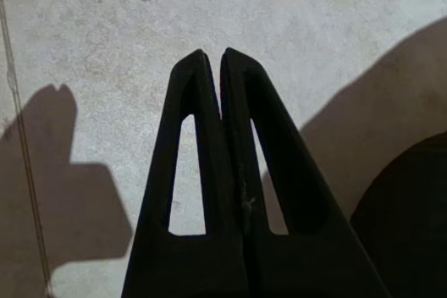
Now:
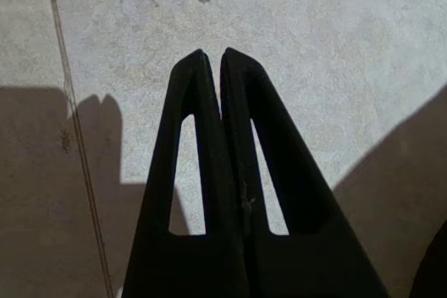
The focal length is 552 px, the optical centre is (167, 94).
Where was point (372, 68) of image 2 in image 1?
[296, 69]
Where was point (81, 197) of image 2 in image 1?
[21, 183]
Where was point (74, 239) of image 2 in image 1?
[12, 222]
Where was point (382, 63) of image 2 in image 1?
[306, 64]
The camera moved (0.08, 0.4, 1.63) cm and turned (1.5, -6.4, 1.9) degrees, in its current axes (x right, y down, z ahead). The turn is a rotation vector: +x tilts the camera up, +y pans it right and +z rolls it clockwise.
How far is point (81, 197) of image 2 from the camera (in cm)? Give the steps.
Same point in image 1: (21, 183)
Lens distortion: small
Corrected for the turn = (21, 183) rotated by (-1.5, 6.4, -1.9) degrees = (88, 199)
Disparity in x = 88 - 81 = 7 px, too small to triangulate
Depth ≈ 26.4 cm
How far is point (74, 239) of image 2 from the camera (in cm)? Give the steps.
Same point in image 1: (12, 222)
Lens distortion: small
Corrected for the turn = (12, 222) rotated by (-1.5, 6.4, -1.9) degrees = (80, 238)
Disparity in x = 80 - 74 = 6 px, too small to triangulate
Depth ≈ 26.2 cm
